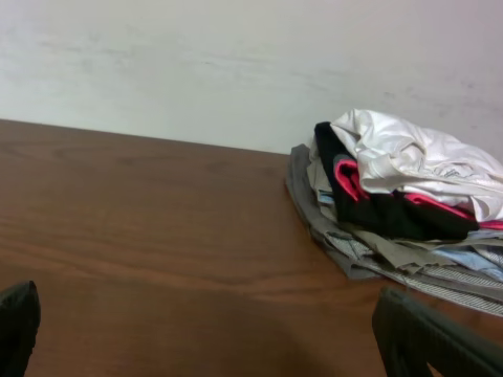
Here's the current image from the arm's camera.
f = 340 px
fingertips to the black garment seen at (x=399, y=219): 30.9 cm
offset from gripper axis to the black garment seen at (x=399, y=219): 19.1 cm right, 9.8 cm down
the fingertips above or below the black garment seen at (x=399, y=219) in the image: below
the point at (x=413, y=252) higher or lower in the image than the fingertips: higher
